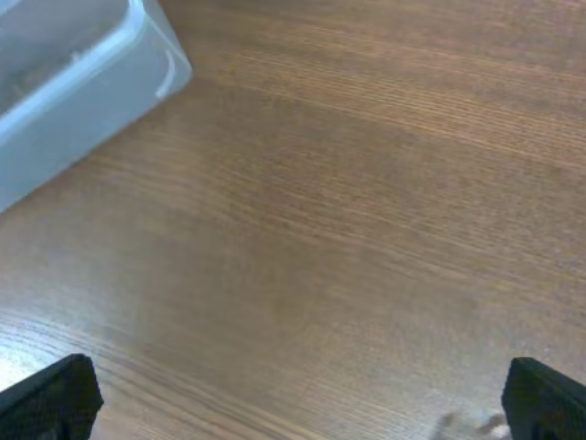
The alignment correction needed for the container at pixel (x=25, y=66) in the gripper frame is 25.0 centimetres to the left and 3.9 centimetres up.
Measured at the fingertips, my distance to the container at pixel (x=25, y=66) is 41.9 centimetres.
